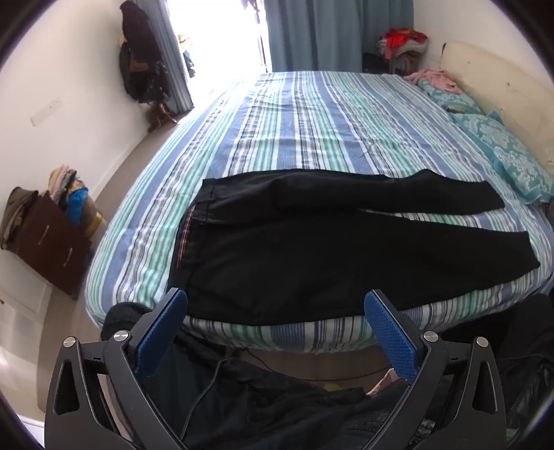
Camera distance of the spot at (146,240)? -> approx. 0.440 meters
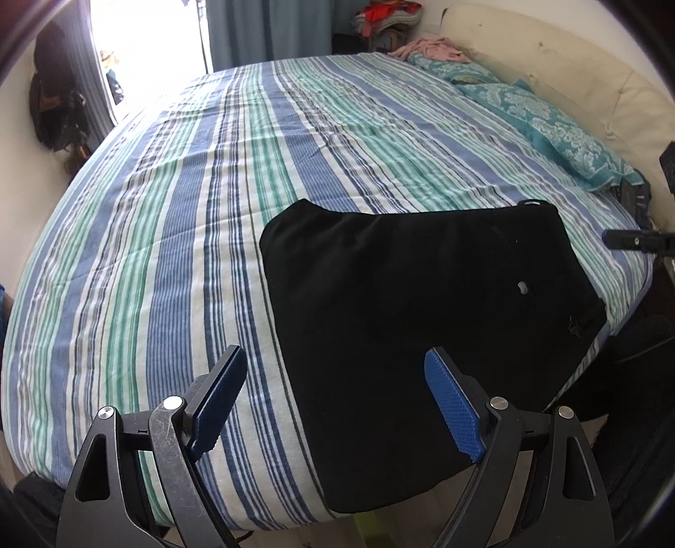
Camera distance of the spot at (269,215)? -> approx. 0.308 meters
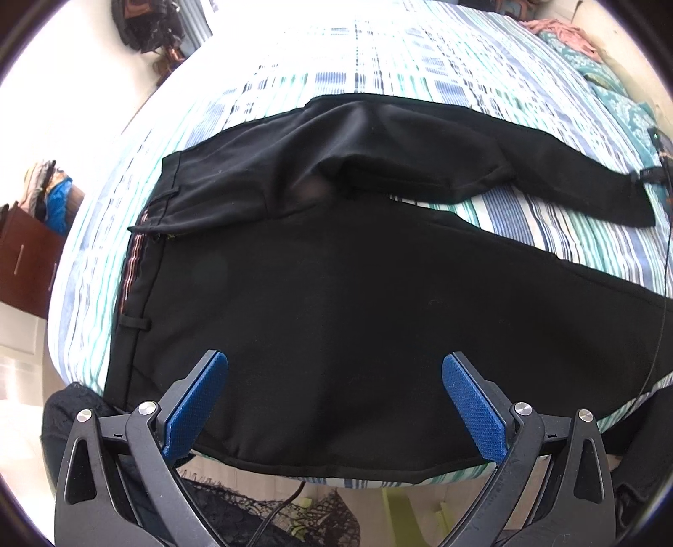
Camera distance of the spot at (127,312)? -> approx. 0.208 meters
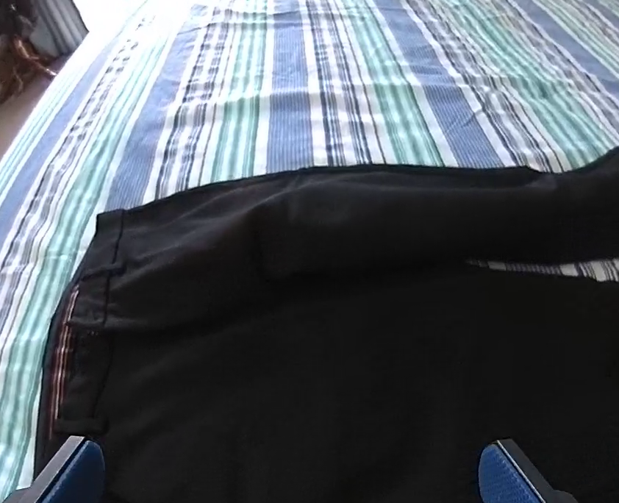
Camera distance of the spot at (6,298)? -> approx. 0.433 meters
